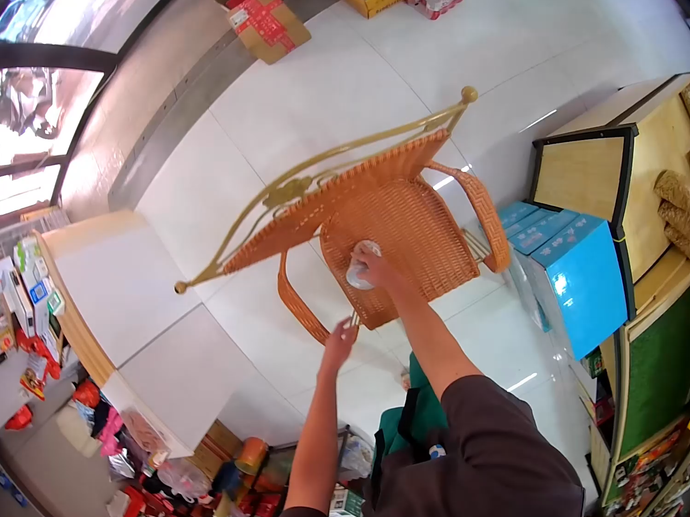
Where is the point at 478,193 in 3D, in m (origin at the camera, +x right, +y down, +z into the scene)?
(0.282, -0.139, 0.542)

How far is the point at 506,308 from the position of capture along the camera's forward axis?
132.3cm

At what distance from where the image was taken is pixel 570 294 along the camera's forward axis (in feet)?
1.825

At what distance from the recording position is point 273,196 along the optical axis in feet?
0.937

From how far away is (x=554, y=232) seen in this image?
657mm

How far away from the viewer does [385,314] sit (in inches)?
36.58

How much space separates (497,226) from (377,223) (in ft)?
1.155

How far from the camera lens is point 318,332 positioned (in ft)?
2.346

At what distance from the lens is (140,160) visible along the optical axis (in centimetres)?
143.5

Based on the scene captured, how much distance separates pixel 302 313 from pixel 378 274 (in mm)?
214

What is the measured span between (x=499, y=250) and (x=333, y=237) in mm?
467

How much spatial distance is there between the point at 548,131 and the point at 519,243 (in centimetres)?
67.9

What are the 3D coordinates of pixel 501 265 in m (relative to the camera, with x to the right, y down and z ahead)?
(0.382, 0.013, 0.619)

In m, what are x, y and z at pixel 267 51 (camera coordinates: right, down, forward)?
(-0.347, -0.960, 1.016)

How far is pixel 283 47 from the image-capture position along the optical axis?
3.312 ft

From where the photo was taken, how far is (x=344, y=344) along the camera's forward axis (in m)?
0.621
